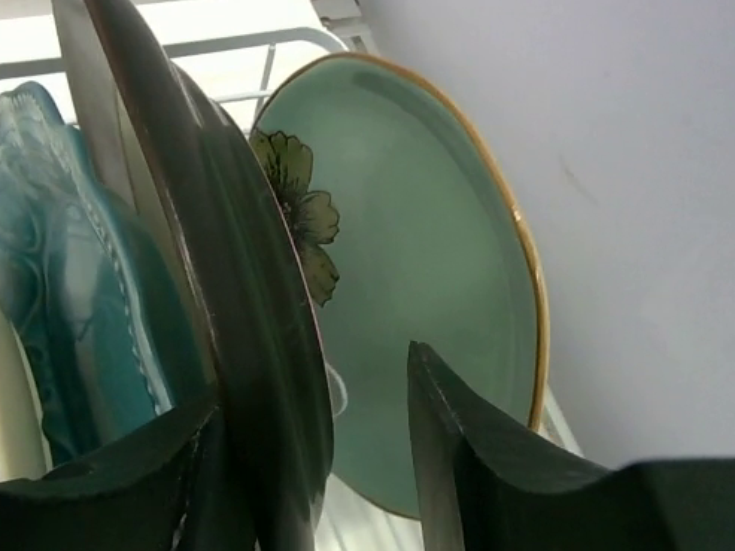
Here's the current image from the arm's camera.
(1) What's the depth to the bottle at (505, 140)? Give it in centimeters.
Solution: Bottle not visible
(2) Give the pixel coordinates of a dark glossy plate.
Solution: (210, 265)
(3) How far is the surface at (430, 18) from me, looking through this camera? Give it in centimeters.
Solution: 43.2cm
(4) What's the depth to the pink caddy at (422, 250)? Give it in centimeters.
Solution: Pink caddy not found
(5) Find the pale teal flowered plate and give the pixel.
Solution: (419, 297)
(6) the depth at the dark teal scalloped plate? Give it in centimeters.
Solution: 24.3cm
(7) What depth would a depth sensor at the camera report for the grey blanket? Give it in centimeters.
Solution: Not visible
